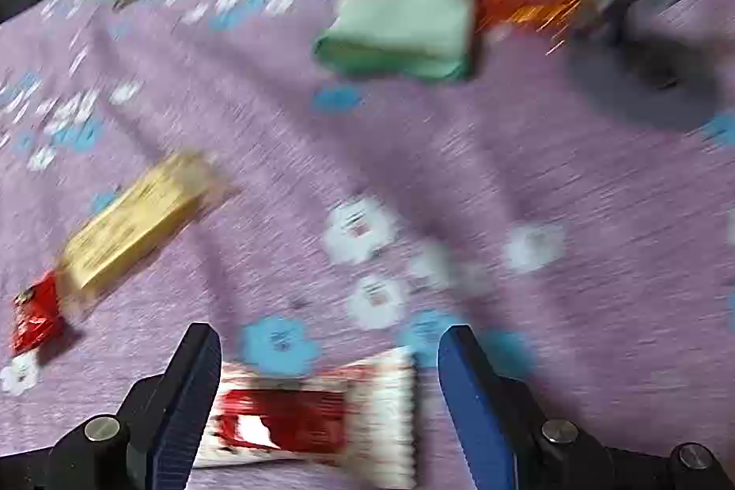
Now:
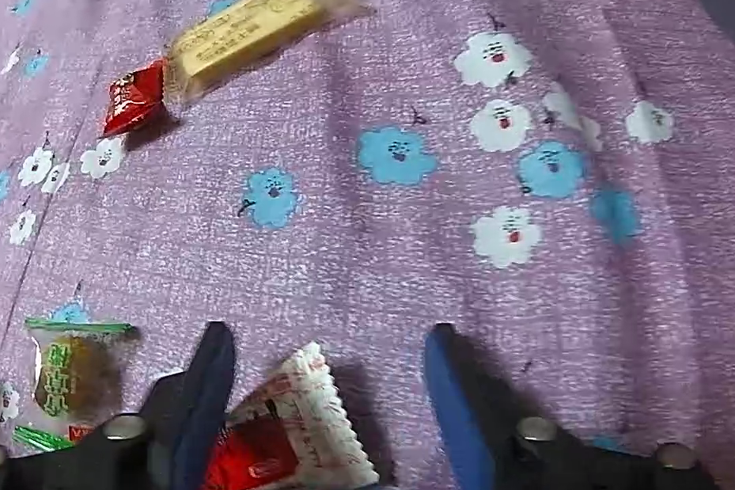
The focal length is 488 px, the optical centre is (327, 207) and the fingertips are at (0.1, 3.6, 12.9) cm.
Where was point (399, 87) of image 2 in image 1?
[272, 272]
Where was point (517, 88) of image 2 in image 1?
[385, 259]
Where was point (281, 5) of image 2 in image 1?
[152, 201]
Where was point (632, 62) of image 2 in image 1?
[507, 183]
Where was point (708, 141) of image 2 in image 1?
[599, 245]
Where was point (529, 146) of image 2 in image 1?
[403, 320]
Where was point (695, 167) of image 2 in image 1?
[589, 279]
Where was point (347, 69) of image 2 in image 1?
[222, 261]
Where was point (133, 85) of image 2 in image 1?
[32, 300]
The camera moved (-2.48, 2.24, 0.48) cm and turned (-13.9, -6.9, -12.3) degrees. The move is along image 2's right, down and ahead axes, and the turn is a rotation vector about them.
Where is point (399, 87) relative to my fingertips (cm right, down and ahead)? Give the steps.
Match in image 1: (272, 272)
Lens distortion: small
Corrected for the turn = (272, 272) rotated by (13.9, 6.9, 12.3) degrees = (331, 147)
Parallax in x = 331 - 399 = -68 px
Pixels from centre = 331 - 327 = 4 px
Depth = (focal length · move right - pixels from centre · move ahead) / parallax = (488 · (-2.48) - 4 · 0.48) / (-68) = (-1210.24 - 1.92) / (-68) = -1212.16 / (-68) = 17.8 cm
Right of the camera = (x - centre x) · depth / focal length = (399 - 327) · 17.8 / 488 = 2.6 cm
Down from the camera = (y - centre y) · depth / focal length = (87 - 207) · 17.8 / 488 = -4.4 cm
Offset = (right, down, depth) - fingertips = (2.6, -4.4, 17.8) - (0.1, 3.6, 12.9) = (2.5, -8.0, 4.9) cm
Would closing now pinch that exact spot? no
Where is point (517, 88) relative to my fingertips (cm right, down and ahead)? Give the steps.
Match in image 1: (385, 259)
Lens distortion: too large to triangulate
Depth ≈ 14.5 cm
Right of the camera ≈ 6.1 cm
Down from the camera ≈ -3.8 cm
Offset = (right, down, depth) - fingertips = (6.1, -3.8, 14.5) - (0.1, 3.6, 12.9) = (6.0, -7.4, 1.6) cm
Would closing now pinch that exact spot? no
